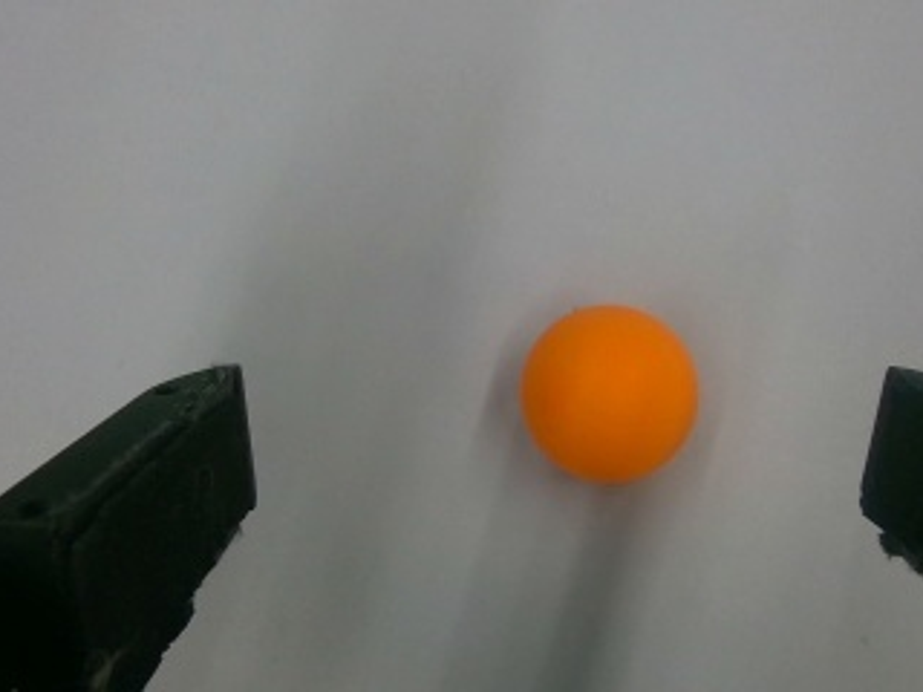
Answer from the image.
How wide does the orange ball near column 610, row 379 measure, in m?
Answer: ~0.039 m
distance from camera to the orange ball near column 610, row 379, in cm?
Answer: ~13.5 cm
